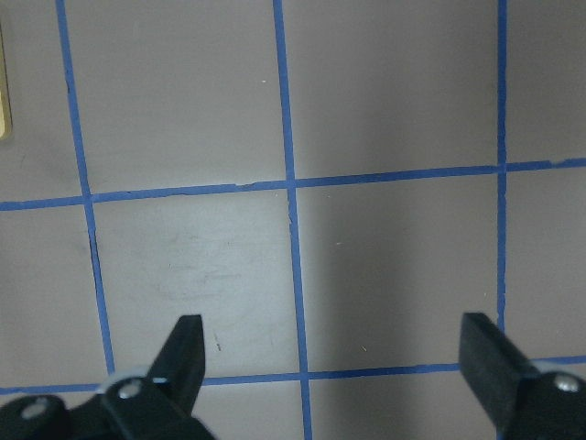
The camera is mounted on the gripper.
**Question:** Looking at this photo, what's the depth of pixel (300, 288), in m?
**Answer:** I'd say 0.523 metres.

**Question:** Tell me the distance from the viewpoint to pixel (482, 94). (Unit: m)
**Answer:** 0.483 metres.

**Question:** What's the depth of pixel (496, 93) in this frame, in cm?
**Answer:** Depth: 48.3 centimetres.

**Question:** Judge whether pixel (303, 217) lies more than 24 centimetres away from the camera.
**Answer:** Yes

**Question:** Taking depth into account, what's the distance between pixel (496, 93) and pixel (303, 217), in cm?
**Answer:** 26.1 centimetres or so.

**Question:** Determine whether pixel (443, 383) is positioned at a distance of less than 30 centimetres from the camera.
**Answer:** No

